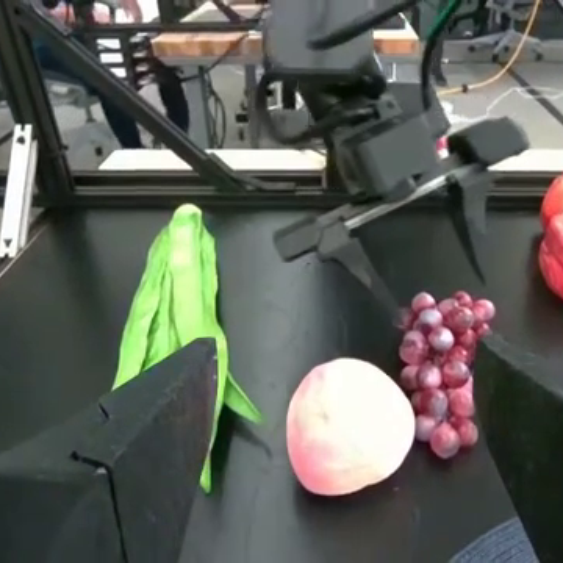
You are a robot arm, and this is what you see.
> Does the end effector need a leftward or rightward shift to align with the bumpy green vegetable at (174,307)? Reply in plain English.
In this image, the bumpy green vegetable at (174,307) sits on the gripper's left.
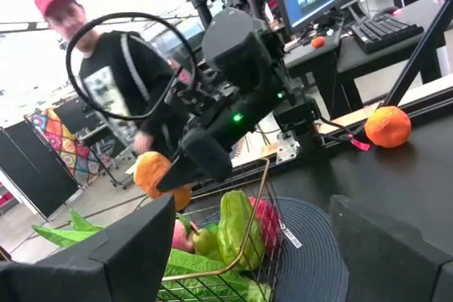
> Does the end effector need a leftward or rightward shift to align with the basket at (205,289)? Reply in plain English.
In this image, the basket sits on the gripper's left.
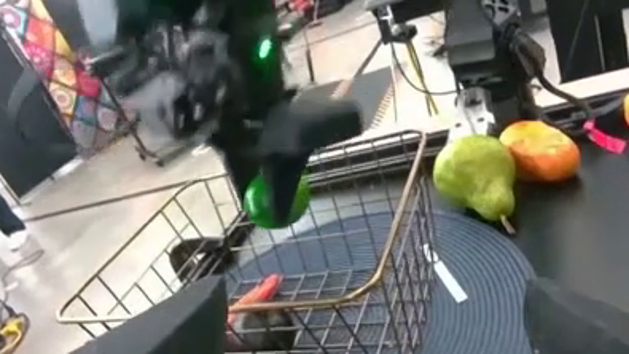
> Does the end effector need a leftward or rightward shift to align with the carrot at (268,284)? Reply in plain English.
In this image, the carrot at (268,284) sits on the gripper's left.
